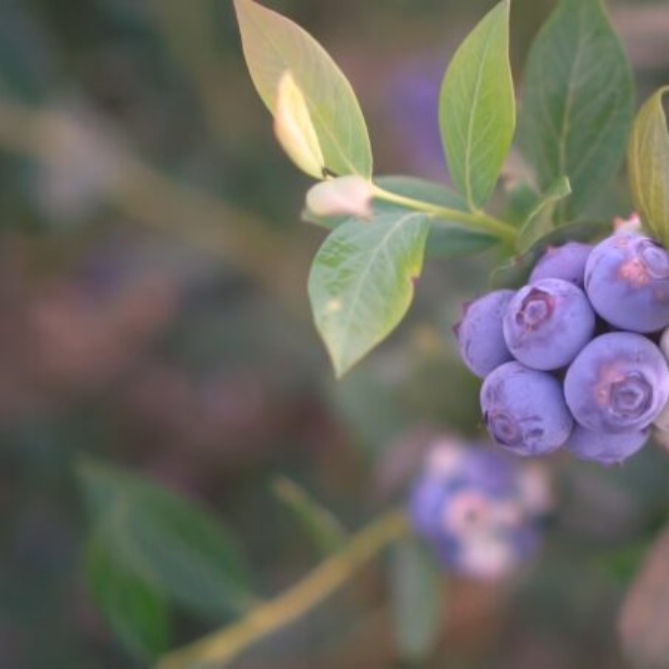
Operator: What's the distance from my viewpoint to the blueberry at [617, 384]? Answer in a sentence.
Robot: I'd say 24.8 cm.
Operator: Tell me the width of the blueberry at [617, 384] in the real world. Tell me briefly.
Robot: 1.4 cm
Operator: How far away does the light green stem at [451, 214] sit from the point where this was shot? Tell me briefly.
Robot: Roughly 27.7 cm.
